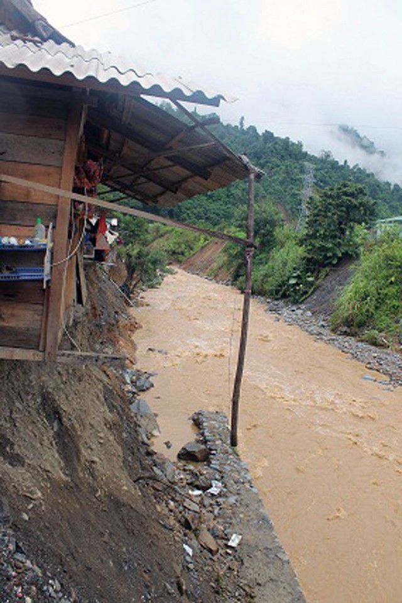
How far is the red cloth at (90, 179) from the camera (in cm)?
380.9
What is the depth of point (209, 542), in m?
3.654
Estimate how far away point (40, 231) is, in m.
2.627
